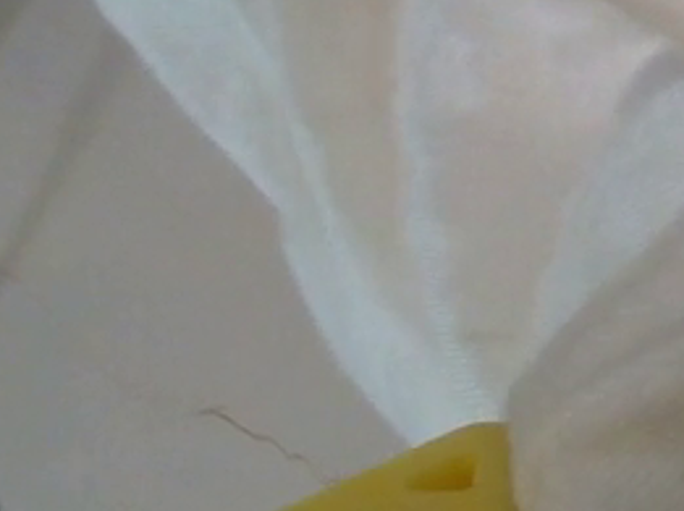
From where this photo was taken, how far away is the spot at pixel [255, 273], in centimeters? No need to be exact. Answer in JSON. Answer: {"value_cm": 29}
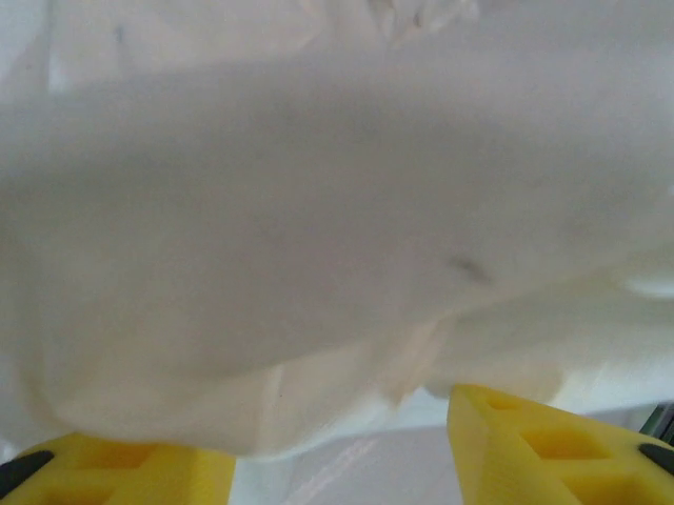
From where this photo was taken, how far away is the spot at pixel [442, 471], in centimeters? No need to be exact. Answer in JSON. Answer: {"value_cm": 24}
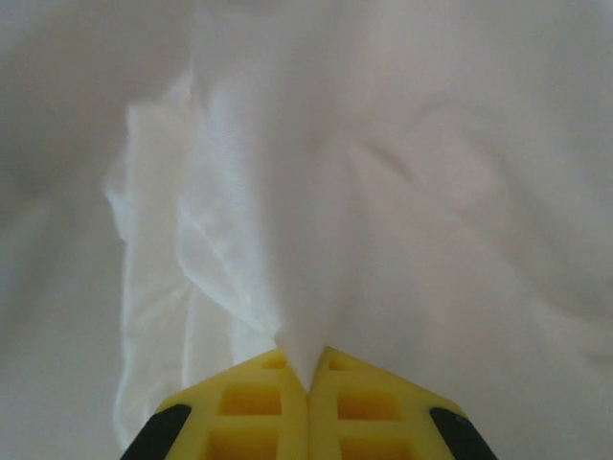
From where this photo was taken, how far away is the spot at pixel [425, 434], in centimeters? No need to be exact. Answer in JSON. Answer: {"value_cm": 6}
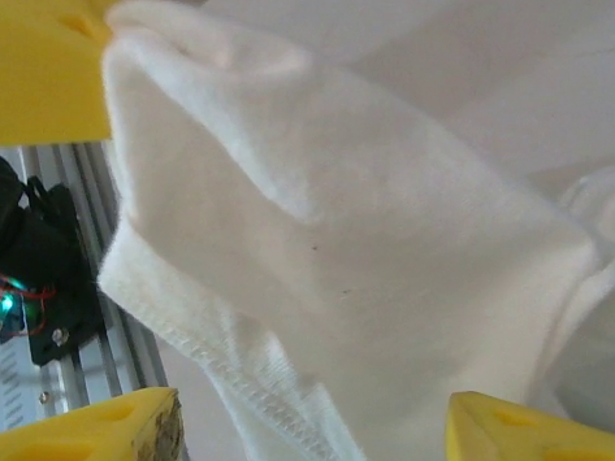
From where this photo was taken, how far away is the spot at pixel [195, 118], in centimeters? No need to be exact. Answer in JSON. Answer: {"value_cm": 9}
